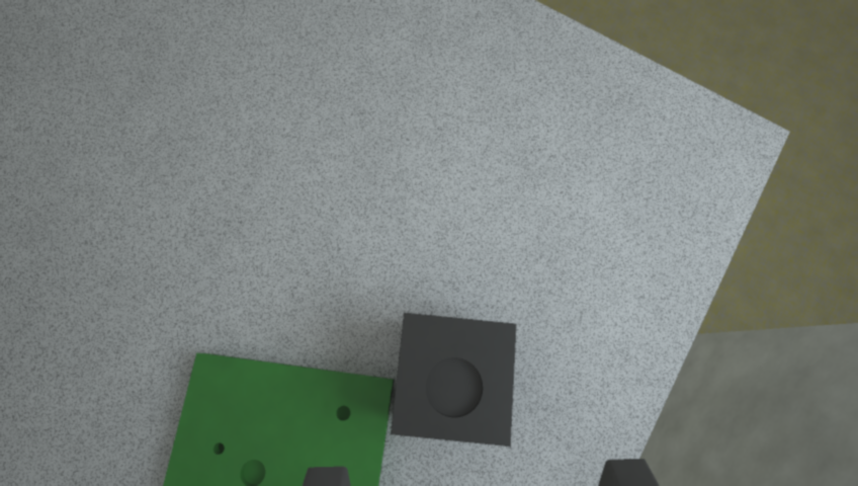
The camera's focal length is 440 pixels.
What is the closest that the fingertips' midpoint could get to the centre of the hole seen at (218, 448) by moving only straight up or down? roughly 18.0 cm
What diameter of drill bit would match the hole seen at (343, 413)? roughly 1.2 cm
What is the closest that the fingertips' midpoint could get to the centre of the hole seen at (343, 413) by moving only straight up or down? roughly 7.9 cm
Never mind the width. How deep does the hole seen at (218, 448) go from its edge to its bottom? roughly 0.9 cm
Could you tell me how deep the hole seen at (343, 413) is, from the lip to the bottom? roughly 1.0 cm
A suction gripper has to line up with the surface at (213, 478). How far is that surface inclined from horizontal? roughly 0 degrees
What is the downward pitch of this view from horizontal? roughly 76 degrees
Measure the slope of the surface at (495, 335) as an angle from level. roughly 0 degrees
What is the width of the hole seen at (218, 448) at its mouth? roughly 0.9 cm
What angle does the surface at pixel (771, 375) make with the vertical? roughly 0 degrees
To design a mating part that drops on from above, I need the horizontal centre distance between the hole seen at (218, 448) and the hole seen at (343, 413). roughly 10.1 cm
